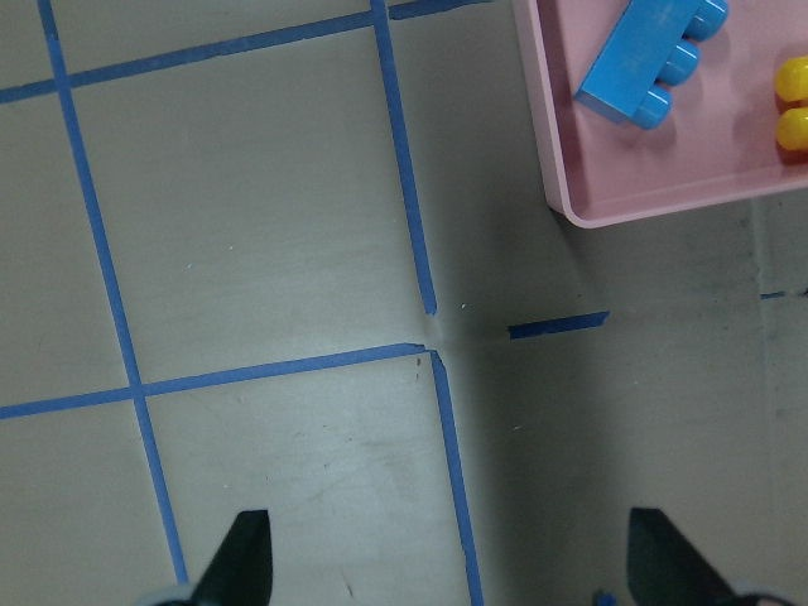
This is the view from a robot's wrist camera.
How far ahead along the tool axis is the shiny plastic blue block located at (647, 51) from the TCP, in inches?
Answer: 9.3
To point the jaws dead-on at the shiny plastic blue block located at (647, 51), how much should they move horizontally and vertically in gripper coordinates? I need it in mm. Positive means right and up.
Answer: [+138, +194]
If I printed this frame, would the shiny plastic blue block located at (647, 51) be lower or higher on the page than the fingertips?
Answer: higher
